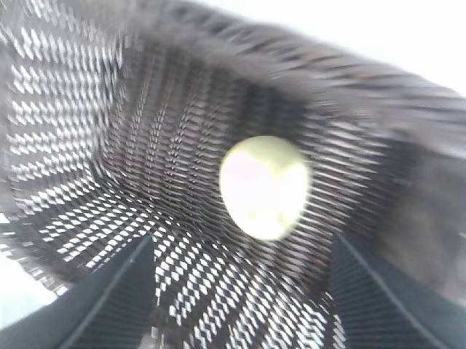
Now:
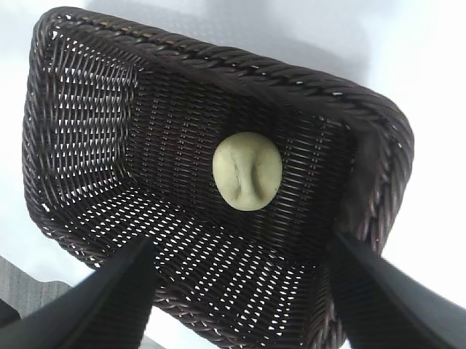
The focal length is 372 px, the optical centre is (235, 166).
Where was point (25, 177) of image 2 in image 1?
out of view
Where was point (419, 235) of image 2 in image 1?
out of view
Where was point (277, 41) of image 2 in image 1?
out of view
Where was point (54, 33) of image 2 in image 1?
out of view
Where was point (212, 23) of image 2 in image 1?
out of view
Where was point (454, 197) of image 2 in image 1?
out of view
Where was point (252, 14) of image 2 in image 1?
out of view
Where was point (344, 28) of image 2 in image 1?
out of view
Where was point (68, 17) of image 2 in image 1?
out of view
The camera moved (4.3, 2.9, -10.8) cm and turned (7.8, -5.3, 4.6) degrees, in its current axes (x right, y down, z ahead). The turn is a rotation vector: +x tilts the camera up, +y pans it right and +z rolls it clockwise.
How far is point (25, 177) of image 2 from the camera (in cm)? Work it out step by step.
Same point in image 1: out of view, so can't triangulate
Depth ≈ 32.6 cm
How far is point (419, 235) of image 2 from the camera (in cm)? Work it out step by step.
Same point in image 1: out of view, so can't triangulate
Depth ≈ 29.0 cm
